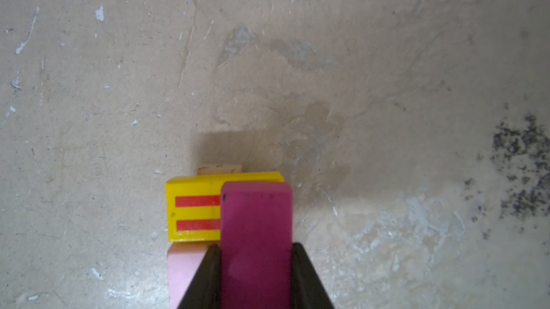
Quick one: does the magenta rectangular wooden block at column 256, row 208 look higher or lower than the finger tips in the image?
In the image, the magenta rectangular wooden block at column 256, row 208 appears higher than the finger tips.

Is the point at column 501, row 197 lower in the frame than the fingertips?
No.

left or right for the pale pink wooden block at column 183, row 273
Easy: left.

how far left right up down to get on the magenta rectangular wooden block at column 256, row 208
Shift it 3 mm right and 23 mm up.

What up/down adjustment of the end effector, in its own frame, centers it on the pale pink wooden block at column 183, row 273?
Should be 20 mm down.

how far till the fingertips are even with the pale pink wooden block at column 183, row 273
The pale pink wooden block at column 183, row 273: 7 mm.

